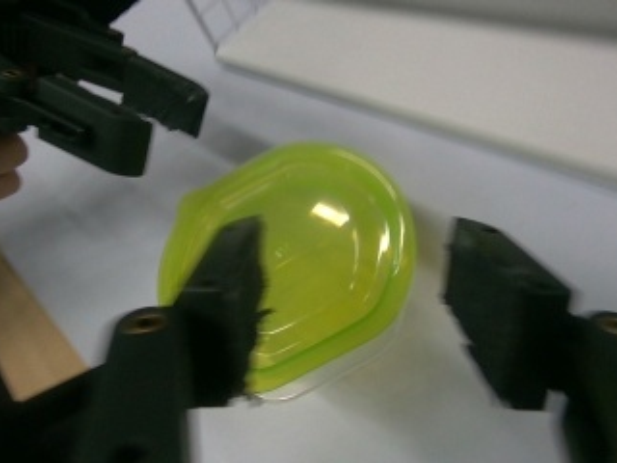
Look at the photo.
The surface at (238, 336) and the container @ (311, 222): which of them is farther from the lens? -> The container @ (311, 222).
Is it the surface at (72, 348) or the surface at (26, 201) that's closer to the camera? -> The surface at (72, 348).
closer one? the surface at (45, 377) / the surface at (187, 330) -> The surface at (187, 330).
